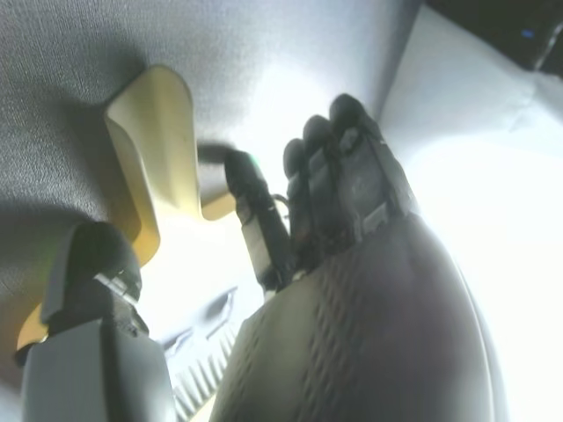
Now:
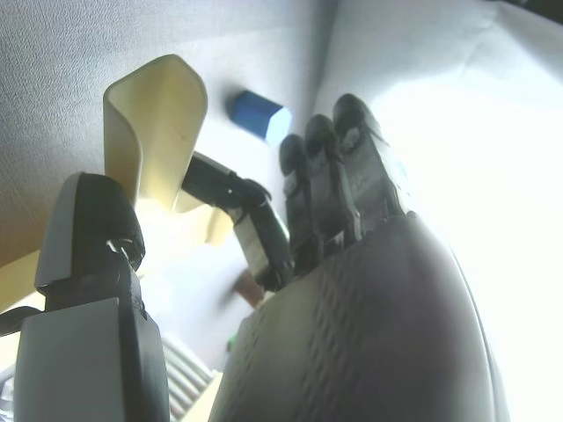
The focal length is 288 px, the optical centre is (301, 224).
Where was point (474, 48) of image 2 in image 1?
[515, 120]
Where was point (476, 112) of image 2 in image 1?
[516, 169]
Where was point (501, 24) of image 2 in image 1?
[539, 100]
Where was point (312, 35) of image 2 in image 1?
[373, 103]
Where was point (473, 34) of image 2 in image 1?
[515, 109]
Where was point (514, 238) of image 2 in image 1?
[551, 279]
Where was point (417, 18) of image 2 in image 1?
[465, 93]
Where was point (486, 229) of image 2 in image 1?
[524, 270]
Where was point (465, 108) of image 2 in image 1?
[507, 166]
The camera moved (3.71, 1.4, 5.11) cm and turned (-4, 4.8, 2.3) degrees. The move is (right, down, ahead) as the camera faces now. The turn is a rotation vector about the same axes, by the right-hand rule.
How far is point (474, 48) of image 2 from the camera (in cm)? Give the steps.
Match in image 1: (515, 120)
Lens distortion: small
Without the rotation = (515, 120) rotated by (4, -4.8, -2.3) degrees = (480, 95)
Disparity in y = 95 - 48 = 47 px
Pixels from centre = 95 - 224 = -129 px
Depth = (focal length * move down - pixels from centre * move ahead) / disparity = (288 * 1.4 - (-129) * 5.11) / 47 = (403.2 - (-659.19)) / 47 = 1062.39 / 47 = 22.6 cm
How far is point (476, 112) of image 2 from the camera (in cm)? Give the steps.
Match in image 1: (516, 169)
Lens distortion: small
Without the rotation = (516, 169) rotated by (4, -4.8, -2.3) degrees = (481, 144)
Disparity in y = 144 - 112 = 32 px
Pixels from centre = 144 - 224 = -80 px
Depth = (focal length * move down - pixels from centre * move ahead) / disparity = (288 * 1.4 - (-80) * 5.11) / 32 = (403.2 - (-408.8)) / 32 = 812 / 32 = 25.4 cm
